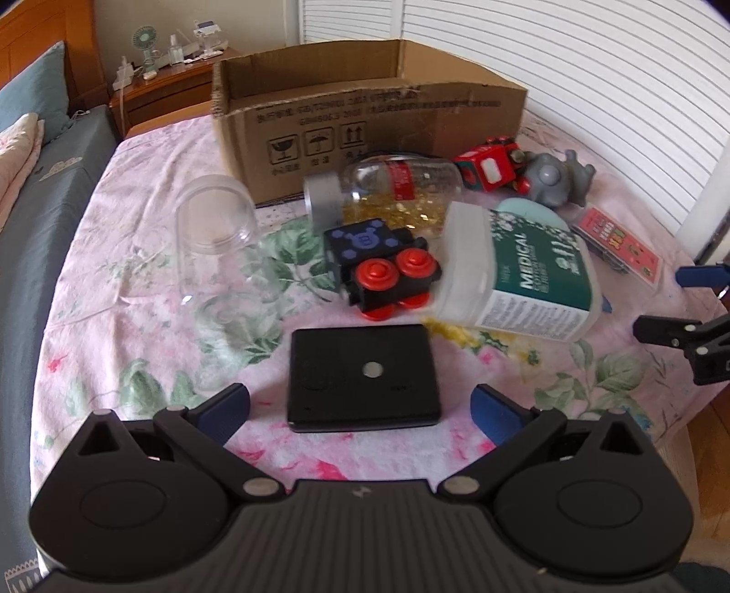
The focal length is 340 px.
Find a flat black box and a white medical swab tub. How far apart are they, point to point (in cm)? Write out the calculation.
Flat black box: at (363, 378), depth ≈ 14.8 cm
White medical swab tub: at (519, 278), depth ≈ 14.1 cm
Difference across the image ≈ 8.3 cm
Depth difference = 14.8 − 14.1 = 0.7 cm
Total distance = √(difference across the image² + depth difference²) = √(8.3² + 0.7²) = 8.3 cm
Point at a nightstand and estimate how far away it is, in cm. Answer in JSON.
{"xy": [169, 78], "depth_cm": 75.3}
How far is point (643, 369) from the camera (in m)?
0.152
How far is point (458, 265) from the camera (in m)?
0.142
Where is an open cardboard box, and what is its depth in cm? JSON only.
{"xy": [365, 122], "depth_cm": 20.6}
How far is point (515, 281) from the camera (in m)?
0.140
